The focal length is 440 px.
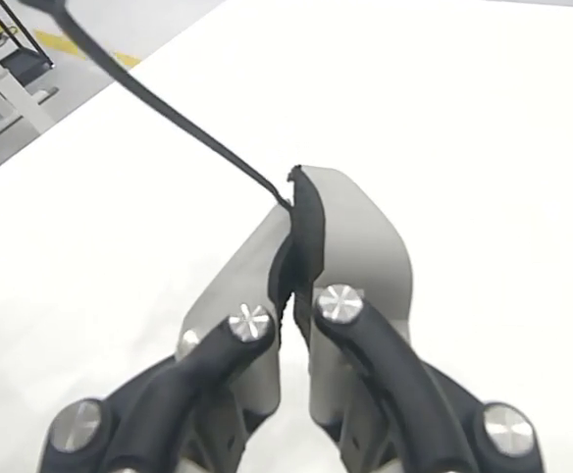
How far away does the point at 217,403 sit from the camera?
82 millimetres

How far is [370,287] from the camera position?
9.3 cm

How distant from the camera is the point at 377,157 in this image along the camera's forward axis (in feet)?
1.064

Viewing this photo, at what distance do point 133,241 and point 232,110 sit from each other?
154 millimetres

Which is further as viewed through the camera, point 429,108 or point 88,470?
point 429,108

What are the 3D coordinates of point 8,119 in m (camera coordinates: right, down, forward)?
(-1.233, -0.541, 2.037)

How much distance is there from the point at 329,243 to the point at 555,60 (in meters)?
0.327

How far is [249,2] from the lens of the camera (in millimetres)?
552

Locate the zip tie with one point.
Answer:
(141,89)

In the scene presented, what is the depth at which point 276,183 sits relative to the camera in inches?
13.51

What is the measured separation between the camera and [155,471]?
6.8cm

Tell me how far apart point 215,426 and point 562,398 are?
0.192m

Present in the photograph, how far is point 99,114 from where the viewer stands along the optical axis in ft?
1.575

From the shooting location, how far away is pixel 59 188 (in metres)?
0.426

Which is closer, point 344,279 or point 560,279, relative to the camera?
point 344,279

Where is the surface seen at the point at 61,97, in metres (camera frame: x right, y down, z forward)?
(-1.071, -0.683, 2.154)

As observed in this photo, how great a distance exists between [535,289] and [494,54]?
212 mm

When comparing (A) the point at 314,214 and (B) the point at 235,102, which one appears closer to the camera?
(A) the point at 314,214
